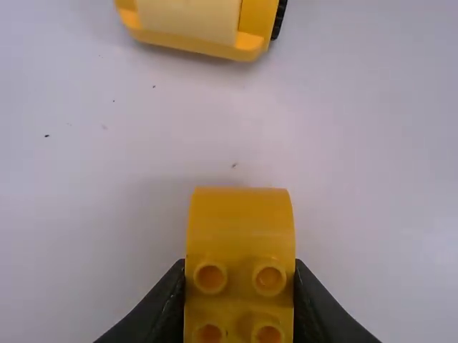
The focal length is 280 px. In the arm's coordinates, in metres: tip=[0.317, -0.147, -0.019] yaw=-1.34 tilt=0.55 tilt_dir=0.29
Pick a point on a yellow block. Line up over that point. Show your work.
Yellow block: at (240, 230)
Spot straight below the gripper: (236, 275)
Offset right in the image ~ 0.002 m
Offset up in the image ~ 0.017 m
Image right, in the arm's axes = (cos(yaw), sin(yaw)) = (cos(-1.34), sin(-1.34)) = (0.229, -0.973)
Image up, in the arm's axes = (-sin(yaw), cos(yaw)) = (0.973, 0.229)
Move = offset right * image right + offset up * image up = 0.002 * (0.229, -0.973) + 0.017 * (0.973, 0.229) = (0.017, 0.002) m
Goal = tip + move = (0.317, -0.147) + (0.017, 0.002) = (0.334, -0.145) m
Distance to move = sqrt(0.017**2 + 0.002**2) = 0.017 m
Already lined up (within 0.02 m)? 0.017 < 0.02, so yes
